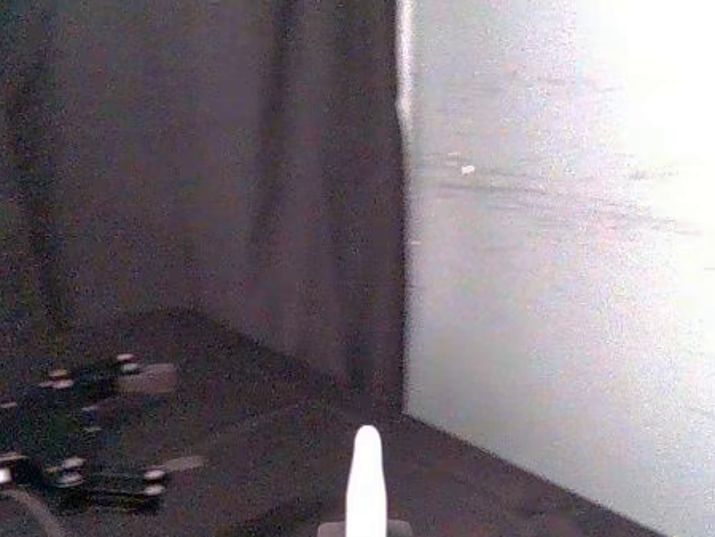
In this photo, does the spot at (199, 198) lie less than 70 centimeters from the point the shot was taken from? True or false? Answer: False.
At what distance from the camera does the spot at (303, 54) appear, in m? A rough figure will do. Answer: 0.82 meters.
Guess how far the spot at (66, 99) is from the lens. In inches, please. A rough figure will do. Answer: 28 inches.
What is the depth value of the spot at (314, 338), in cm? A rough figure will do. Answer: 94 centimeters.
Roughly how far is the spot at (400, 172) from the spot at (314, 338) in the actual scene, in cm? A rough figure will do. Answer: 28 centimeters.
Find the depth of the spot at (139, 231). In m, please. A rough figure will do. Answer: 0.80 meters.
